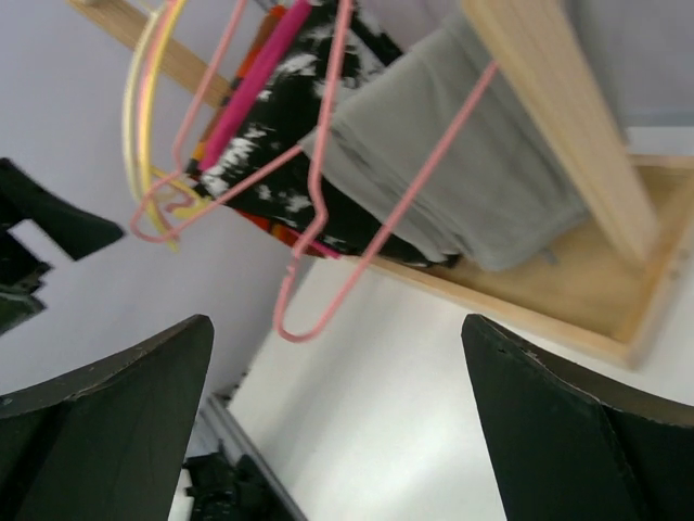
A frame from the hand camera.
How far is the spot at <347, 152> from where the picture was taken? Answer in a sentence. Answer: The image puts the spot at <347, 152> at a depth of 13.9 inches.
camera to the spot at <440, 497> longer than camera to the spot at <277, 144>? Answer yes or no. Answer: yes
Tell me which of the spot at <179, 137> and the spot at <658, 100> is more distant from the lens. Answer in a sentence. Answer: Comparing the spot at <179, 137> with the spot at <658, 100>, the object at greater depth is the spot at <179, 137>.
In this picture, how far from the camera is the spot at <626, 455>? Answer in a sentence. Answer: From the viewpoint of this photo, the spot at <626, 455> is 2.5 inches away.
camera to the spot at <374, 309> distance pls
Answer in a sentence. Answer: The range from the camera to the spot at <374, 309> is 28.6 inches.
